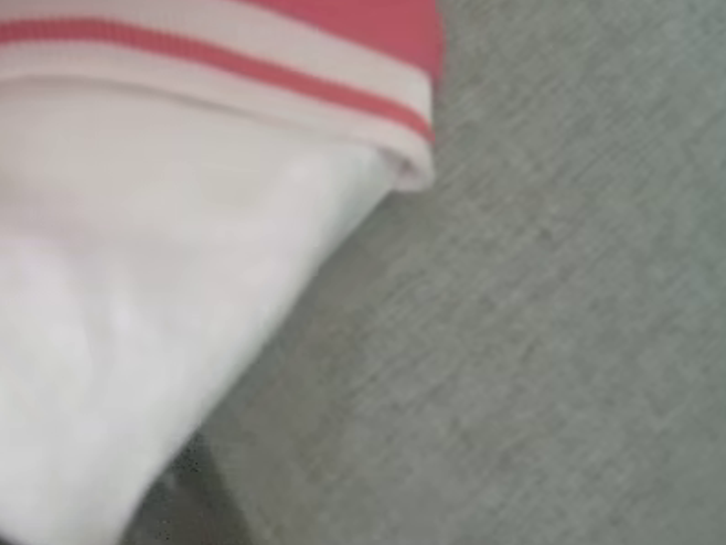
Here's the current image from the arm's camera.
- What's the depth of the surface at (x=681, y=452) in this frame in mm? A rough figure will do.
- 159 millimeters
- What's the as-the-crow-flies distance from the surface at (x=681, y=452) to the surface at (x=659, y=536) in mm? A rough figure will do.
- 14 millimeters
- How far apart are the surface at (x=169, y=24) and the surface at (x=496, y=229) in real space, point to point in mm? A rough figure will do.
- 63 millimeters
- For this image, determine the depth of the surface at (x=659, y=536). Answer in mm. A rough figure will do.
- 153 millimeters
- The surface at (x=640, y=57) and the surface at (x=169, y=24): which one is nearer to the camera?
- the surface at (x=169, y=24)
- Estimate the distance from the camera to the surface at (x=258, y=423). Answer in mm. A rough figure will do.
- 120 millimeters
